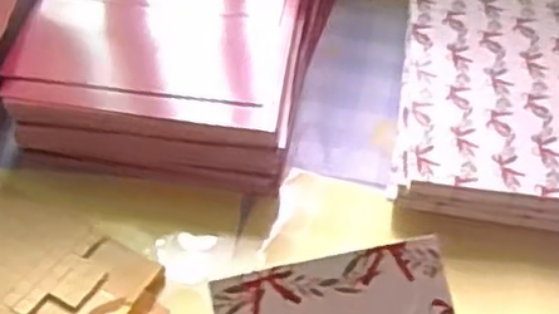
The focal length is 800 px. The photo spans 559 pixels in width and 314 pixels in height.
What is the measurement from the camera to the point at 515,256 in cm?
50.3

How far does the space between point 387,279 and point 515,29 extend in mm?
374

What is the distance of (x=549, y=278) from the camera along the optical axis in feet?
1.612

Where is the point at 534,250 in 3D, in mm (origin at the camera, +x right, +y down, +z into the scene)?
(159, 58, 504)

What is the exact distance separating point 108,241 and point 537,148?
0.277m

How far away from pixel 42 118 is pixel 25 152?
0.040 m

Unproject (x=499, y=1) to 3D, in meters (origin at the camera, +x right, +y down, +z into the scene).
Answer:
(0.169, -0.120, 0.626)

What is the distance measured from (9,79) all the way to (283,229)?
20.1cm

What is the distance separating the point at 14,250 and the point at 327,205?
0.659 ft

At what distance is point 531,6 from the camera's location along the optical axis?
62.3 centimetres

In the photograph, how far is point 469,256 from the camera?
505 millimetres

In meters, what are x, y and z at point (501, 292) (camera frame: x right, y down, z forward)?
(0.135, 0.082, 0.490)

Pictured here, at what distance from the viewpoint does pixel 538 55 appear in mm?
581

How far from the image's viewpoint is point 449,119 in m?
0.530

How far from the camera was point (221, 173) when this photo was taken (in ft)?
1.709

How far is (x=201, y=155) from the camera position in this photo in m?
0.517

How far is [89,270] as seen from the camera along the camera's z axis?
0.477m
